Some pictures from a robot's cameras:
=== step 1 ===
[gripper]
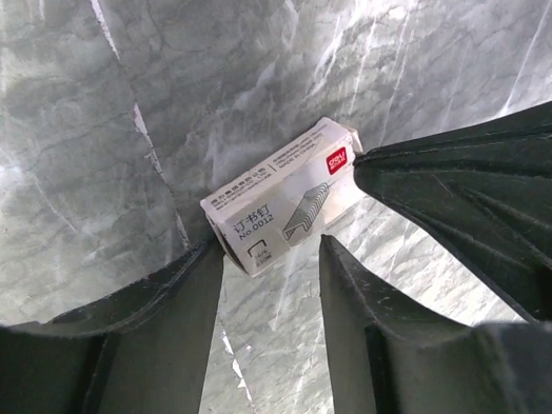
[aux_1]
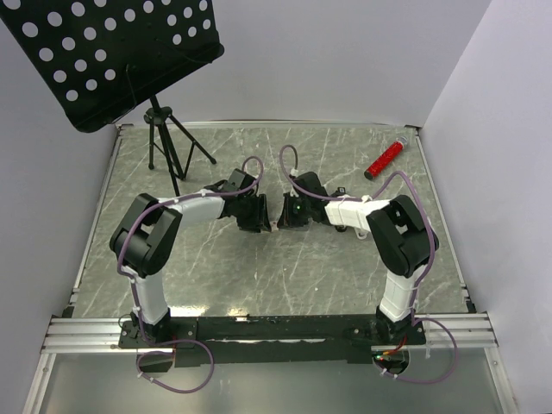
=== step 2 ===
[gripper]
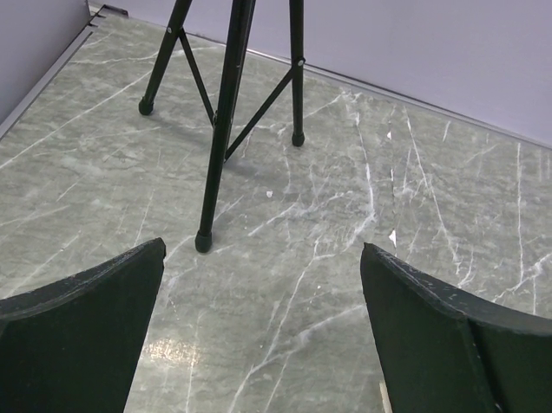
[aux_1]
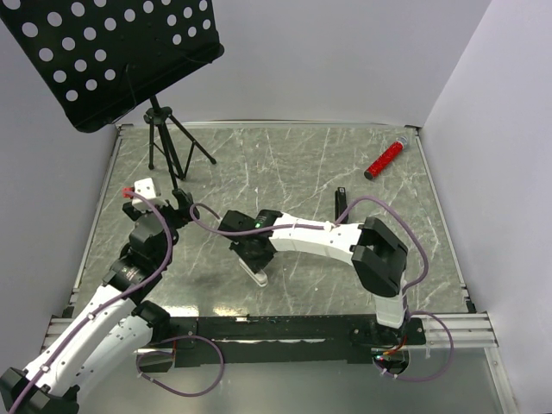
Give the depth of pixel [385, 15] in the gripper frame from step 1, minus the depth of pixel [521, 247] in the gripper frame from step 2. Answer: -36.7 cm
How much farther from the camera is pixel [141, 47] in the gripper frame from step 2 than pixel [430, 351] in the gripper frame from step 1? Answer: 49.3 cm
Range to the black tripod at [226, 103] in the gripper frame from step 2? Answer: Around 28.0 cm
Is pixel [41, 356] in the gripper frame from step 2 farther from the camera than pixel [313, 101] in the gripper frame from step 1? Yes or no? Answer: No
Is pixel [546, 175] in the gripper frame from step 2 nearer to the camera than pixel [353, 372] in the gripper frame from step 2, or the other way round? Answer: Pixel [353, 372] in the gripper frame from step 2
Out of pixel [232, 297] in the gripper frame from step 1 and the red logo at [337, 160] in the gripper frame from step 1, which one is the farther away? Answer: Pixel [232, 297] in the gripper frame from step 1
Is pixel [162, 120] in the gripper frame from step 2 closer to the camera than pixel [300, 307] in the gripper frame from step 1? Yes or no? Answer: No
